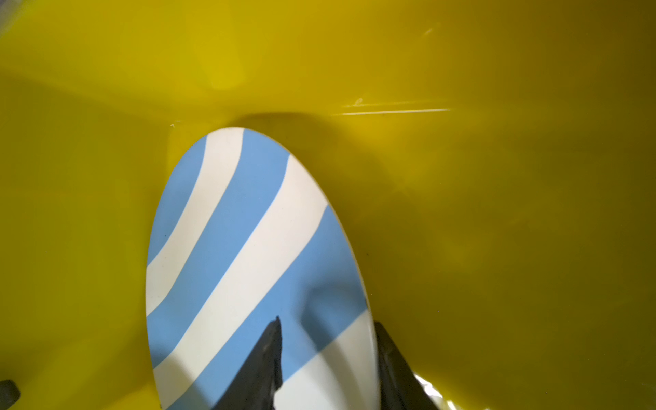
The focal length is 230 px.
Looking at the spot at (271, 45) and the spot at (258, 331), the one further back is the spot at (258, 331).
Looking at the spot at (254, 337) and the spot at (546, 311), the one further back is the spot at (254, 337).
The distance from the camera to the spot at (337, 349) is 9.3 cm.
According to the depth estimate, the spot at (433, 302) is 9.9 cm from the camera.
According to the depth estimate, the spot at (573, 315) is 7.8 cm from the camera.
